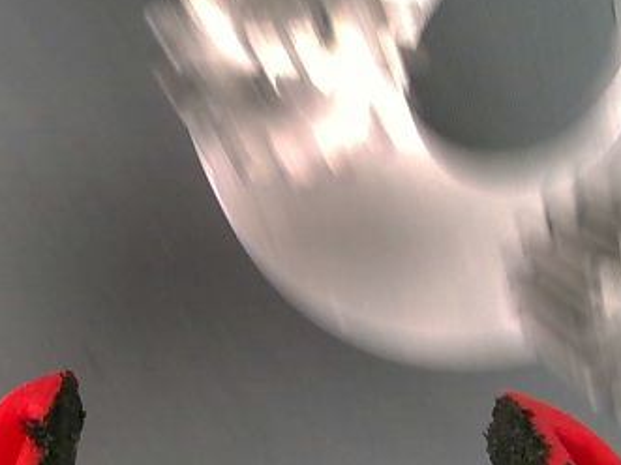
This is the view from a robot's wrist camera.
From the viewpoint of this photo, the spot at pixel (77, 302) is 0.152 meters away.
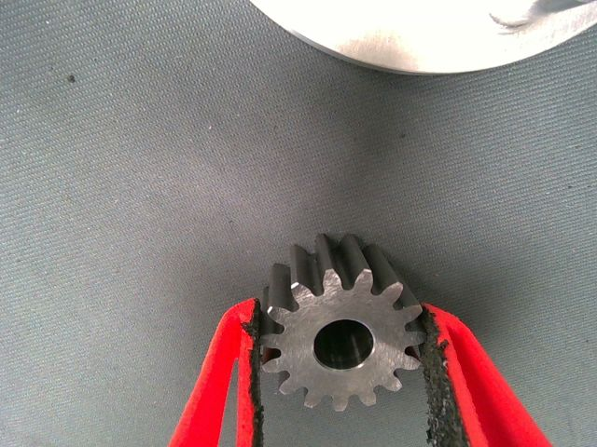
From the viewpoint of this photo, the toothed steel gear located at (340, 341) is 0.095 meters away.
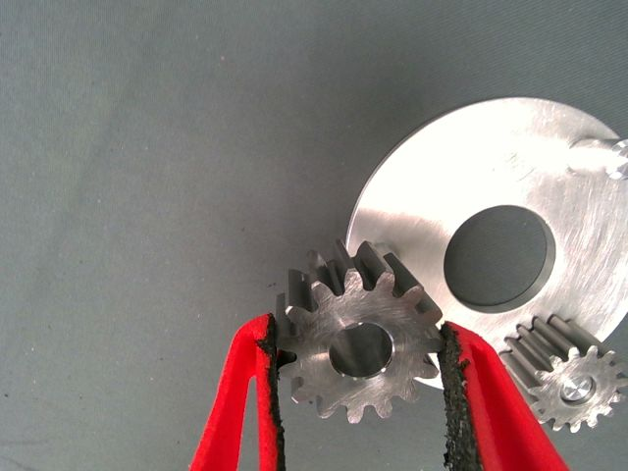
From the viewpoint of this photo, the gear located at (359, 343) is 0.097 meters away.
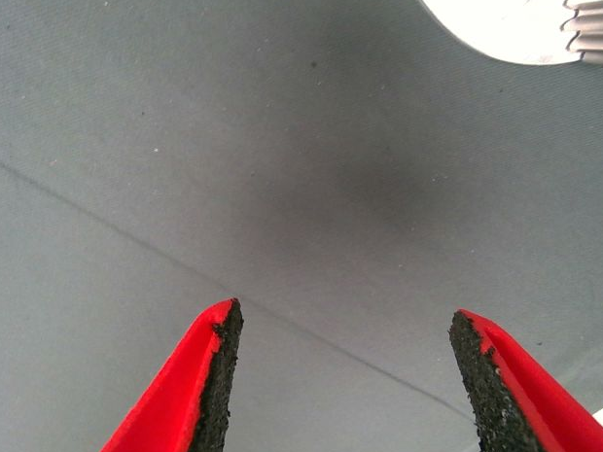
From the viewpoint of this photo, the spot at pixel (562, 117) is 0.161 meters away.
